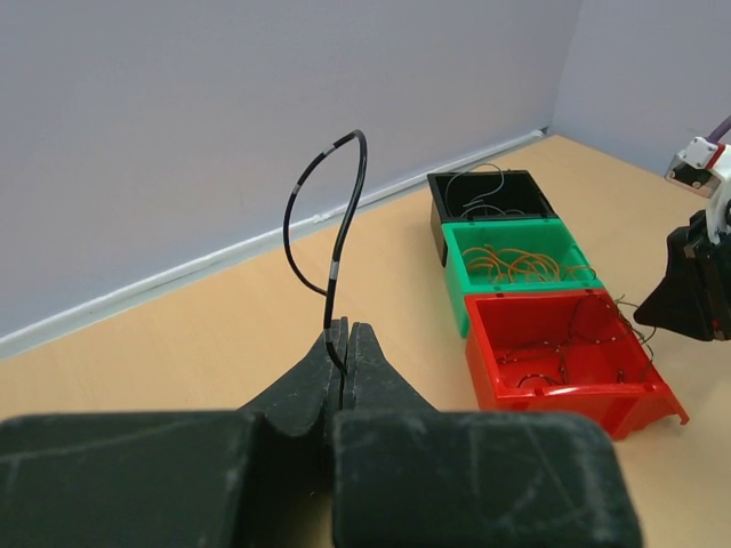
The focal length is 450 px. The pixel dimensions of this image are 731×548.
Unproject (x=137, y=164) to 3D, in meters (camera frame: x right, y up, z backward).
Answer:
(-0.254, 0.127, -0.488)

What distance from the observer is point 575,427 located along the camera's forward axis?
33mm

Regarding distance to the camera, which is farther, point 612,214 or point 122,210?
point 612,214

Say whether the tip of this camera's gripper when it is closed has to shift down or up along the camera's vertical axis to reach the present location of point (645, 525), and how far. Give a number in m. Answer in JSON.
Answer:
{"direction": "down", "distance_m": 0.179}

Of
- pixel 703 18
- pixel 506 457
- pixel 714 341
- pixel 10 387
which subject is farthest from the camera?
pixel 703 18

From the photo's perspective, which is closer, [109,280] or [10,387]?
[10,387]

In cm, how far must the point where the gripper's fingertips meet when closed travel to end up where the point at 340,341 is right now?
2.9

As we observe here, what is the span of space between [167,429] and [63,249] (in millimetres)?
563

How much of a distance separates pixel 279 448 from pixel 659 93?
2.978ft

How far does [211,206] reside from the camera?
568 mm

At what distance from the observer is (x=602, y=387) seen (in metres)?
0.358

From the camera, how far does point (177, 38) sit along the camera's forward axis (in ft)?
1.451

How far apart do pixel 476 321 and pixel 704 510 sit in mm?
235

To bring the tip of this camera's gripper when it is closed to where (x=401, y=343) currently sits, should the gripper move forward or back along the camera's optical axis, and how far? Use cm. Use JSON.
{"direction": "forward", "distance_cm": 34.7}

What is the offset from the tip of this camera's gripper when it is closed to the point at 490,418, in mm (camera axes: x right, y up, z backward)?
(15, 6, 116)

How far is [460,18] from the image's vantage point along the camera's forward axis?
630 mm

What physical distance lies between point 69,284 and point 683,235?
2.060 ft

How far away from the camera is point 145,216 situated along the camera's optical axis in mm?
526

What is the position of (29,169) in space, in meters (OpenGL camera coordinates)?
(-0.332, 0.109, -0.431)

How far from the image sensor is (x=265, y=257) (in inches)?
24.13

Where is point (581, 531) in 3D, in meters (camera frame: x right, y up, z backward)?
(0.014, -0.016, -0.029)

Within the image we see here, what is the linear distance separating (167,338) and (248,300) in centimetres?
10.1

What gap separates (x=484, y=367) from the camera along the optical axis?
1.246 ft

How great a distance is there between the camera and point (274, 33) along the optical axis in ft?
1.623

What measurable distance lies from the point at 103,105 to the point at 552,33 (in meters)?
0.707

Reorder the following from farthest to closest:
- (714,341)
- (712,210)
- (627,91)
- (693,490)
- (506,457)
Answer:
(627,91), (714,341), (693,490), (712,210), (506,457)

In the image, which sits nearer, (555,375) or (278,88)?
(555,375)
